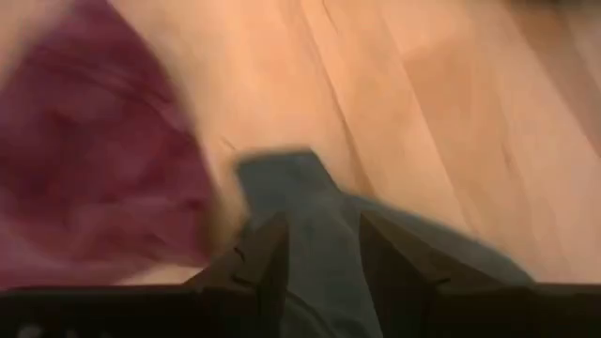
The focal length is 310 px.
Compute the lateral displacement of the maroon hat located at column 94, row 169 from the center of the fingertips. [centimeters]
13.9 cm to the left.
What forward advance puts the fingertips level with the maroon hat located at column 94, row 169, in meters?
Roughly 0.082 m.
